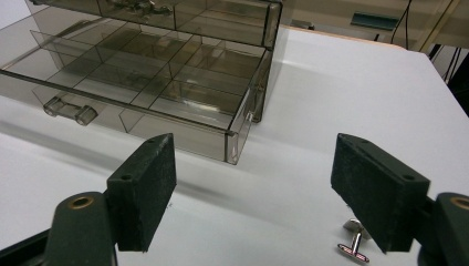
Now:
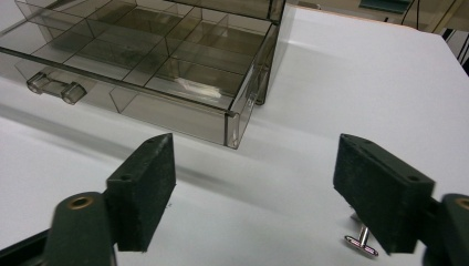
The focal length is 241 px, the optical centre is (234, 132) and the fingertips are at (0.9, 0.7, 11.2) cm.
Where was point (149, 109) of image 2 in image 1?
[155, 128]
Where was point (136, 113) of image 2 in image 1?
[142, 132]
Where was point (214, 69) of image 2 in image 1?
[213, 90]
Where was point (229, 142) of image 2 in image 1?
[229, 158]
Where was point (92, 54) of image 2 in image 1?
[100, 78]
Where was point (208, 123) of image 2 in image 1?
[209, 141]
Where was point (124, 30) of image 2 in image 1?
[130, 56]
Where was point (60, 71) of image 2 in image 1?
[73, 95]
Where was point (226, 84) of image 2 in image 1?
[225, 104]
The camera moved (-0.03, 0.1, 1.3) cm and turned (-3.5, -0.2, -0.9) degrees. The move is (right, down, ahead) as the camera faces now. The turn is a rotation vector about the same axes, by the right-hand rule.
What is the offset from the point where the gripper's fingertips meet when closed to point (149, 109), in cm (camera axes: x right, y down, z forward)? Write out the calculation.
In image 1: (155, 128)
Lens distortion: small
Without the rotation = (155, 128) rotated by (3.5, 0.2, 0.9) degrees = (156, 112)
Parallax in x = 156 - 149 = 7 px, too small to triangulate
Depth by eye ~ 13.6 cm
Right of the camera = (x - centre x) * depth / focal length = (149 - 234) * 13.6 / 241 = -4.8 cm
Down from the camera = (y - centre y) * depth / focal length = (109 - 132) * 13.6 / 241 = -1.3 cm
From the fingertips = (right, down, depth) - fingertips = (-4.8, -1.3, 13.6) - (0.9, 0.7, 11.2) = (-5.7, -2.0, 2.4) cm
Between the fingers? no
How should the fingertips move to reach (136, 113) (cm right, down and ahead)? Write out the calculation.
In image 1: (142, 132)
Lens distortion: small
Without the rotation = (142, 132) rotated by (3.5, 0.2, 0.9) degrees = (143, 116)
Parallax in x = 143 - 136 = 7 px, too small to triangulate
Depth by eye ~ 14.6 cm
Right of the camera = (x - centre x) * depth / focal length = (136 - 234) * 14.6 / 241 = -5.9 cm
Down from the camera = (y - centre y) * depth / focal length = (113 - 132) * 14.6 / 241 = -1.2 cm
From the fingertips = (right, down, depth) - fingertips = (-5.9, -1.2, 14.6) - (0.9, 0.7, 11.2) = (-6.8, -1.9, 3.4) cm
Between the fingers? no
